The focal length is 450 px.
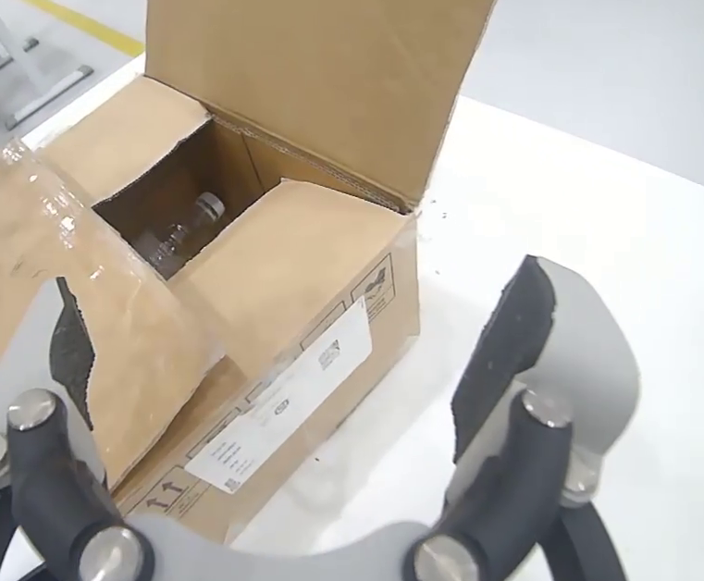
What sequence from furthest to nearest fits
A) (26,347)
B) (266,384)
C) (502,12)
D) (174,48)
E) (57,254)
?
(502,12) → (174,48) → (57,254) → (266,384) → (26,347)

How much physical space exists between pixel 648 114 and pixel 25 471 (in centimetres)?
161.4

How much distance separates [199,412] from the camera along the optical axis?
208 millimetres

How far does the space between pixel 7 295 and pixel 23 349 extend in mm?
227

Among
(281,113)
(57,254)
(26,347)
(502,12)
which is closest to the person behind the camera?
(26,347)

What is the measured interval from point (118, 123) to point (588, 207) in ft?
1.36

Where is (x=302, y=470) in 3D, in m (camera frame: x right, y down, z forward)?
(-0.039, 0.136, 0.341)

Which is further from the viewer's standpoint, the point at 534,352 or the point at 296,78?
the point at 296,78

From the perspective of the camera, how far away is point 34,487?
64mm

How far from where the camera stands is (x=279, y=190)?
297 mm

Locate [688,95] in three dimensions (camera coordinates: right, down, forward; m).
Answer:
(0.969, -0.559, 1.318)

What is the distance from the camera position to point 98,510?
0.06 meters

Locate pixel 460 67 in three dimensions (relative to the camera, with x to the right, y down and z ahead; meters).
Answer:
(0.052, -0.108, 0.215)

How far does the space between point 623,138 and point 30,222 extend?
4.721ft

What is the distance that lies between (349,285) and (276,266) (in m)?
0.05

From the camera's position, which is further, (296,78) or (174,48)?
(174,48)

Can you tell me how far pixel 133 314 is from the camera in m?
0.23

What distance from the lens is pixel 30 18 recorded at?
93.10 inches

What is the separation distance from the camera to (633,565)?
11.38 inches

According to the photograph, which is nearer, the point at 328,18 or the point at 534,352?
the point at 534,352

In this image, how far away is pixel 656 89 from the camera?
134.6 cm

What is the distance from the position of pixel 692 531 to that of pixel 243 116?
0.40 meters

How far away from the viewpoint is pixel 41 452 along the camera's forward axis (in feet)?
0.22
